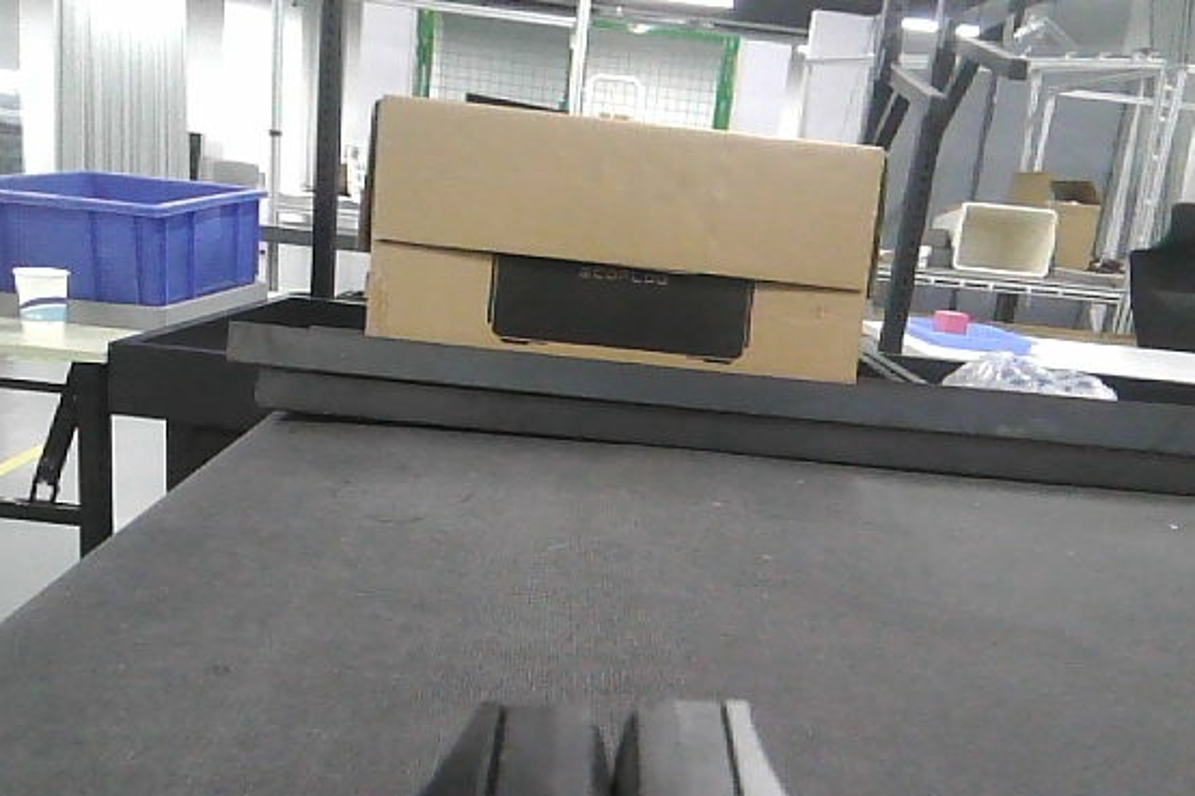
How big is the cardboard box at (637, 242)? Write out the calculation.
Physical size ≈ 45.2 cm
Opposite edges: (369, 215), (871, 267)
Size in pixels = √((871 - 369)² + (267 - 215)²) = 505 px
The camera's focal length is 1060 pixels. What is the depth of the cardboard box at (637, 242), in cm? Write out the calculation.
Distance from the camera = focal length × physical size / size in pixels = 1060 × 45.2 / 505 = 94.9 cm
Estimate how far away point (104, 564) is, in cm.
60.9
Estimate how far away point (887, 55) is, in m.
1.799
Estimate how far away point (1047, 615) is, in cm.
65.6
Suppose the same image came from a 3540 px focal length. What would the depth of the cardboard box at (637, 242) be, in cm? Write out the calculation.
Distance from the camera = focal length × physical size / size in pixels = 3540 × 45.2 / 505 = 316.8 cm
